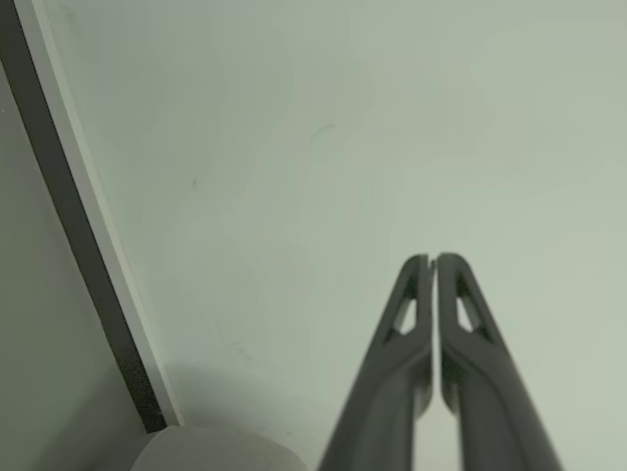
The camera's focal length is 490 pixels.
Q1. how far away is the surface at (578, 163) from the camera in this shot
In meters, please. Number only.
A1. 0.548

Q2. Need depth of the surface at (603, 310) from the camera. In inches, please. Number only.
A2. 25.2

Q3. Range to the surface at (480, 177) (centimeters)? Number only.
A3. 58.7

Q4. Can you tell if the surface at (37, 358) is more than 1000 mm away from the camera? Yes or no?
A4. No.

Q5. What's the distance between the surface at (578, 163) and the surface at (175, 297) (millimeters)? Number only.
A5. 604

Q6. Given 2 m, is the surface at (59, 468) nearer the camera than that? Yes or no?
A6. Yes.

